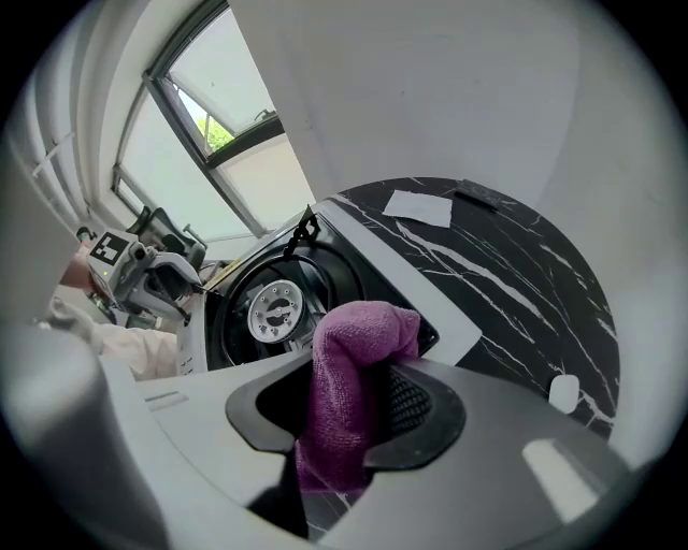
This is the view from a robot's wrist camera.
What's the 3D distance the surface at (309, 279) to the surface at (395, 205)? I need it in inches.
9.9 inches.
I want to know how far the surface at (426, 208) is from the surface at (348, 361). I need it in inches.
12.3 inches.
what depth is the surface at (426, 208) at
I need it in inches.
11.4 inches.
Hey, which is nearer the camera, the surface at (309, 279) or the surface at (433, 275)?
The surface at (309, 279).
